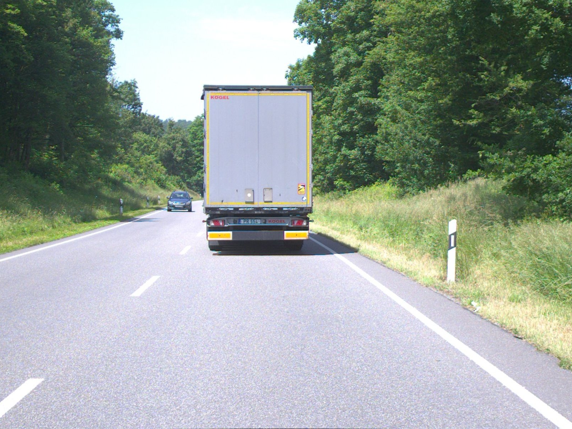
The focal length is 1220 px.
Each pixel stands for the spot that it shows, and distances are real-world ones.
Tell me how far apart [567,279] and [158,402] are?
985cm

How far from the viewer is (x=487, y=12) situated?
28.4 meters

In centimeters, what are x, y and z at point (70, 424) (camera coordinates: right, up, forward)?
(-141, -137, 804)

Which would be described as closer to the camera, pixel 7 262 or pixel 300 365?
pixel 300 365

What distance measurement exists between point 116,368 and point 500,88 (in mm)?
40407

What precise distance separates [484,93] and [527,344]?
38.5m

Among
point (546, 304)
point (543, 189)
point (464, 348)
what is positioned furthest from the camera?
point (543, 189)

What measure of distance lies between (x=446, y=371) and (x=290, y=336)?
2.87m

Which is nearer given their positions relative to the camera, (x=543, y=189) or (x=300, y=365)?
(x=300, y=365)

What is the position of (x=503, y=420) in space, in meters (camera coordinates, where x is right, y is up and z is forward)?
(1.45, -1.36, 8.15)

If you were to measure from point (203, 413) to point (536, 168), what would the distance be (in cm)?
2167

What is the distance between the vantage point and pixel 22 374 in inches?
405

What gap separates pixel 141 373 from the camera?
10.2 meters

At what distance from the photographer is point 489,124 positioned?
170ft

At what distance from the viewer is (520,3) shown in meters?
27.8

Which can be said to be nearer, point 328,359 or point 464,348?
point 328,359

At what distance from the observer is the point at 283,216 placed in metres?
31.2

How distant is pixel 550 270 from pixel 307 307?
4307 millimetres

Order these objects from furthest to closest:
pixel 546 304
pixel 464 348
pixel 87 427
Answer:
1. pixel 546 304
2. pixel 464 348
3. pixel 87 427

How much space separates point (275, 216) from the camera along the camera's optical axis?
31191 mm

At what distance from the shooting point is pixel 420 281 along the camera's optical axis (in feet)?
67.2

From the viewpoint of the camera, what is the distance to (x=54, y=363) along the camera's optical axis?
10830mm

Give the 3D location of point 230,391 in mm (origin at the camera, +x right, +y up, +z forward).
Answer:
(-422, -1334, 9286)
